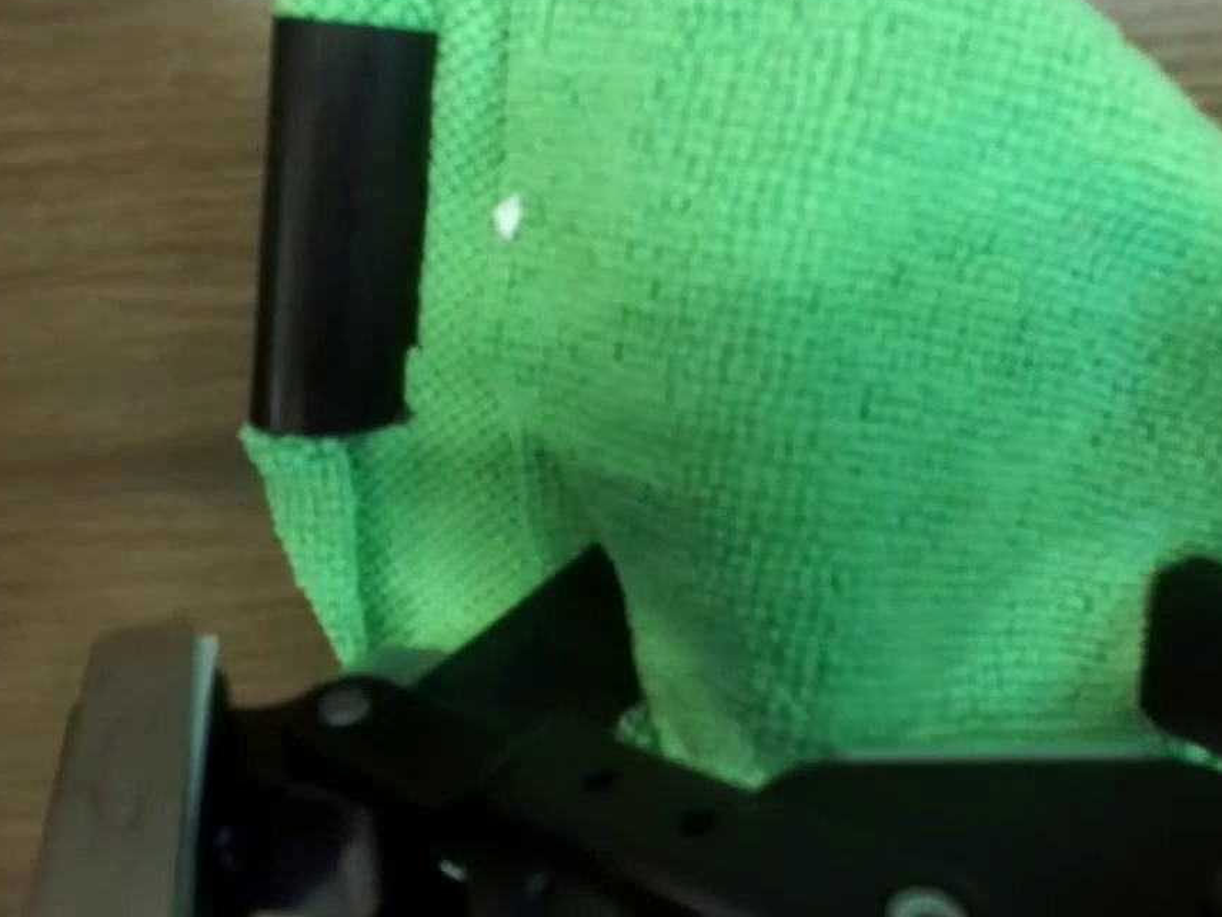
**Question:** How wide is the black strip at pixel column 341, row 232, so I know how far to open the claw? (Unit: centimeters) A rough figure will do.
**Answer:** roughly 2 cm

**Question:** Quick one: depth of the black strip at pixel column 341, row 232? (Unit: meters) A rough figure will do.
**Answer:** roughly 0.13 m

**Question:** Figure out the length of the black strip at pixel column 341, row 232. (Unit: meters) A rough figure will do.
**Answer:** roughly 0.05 m

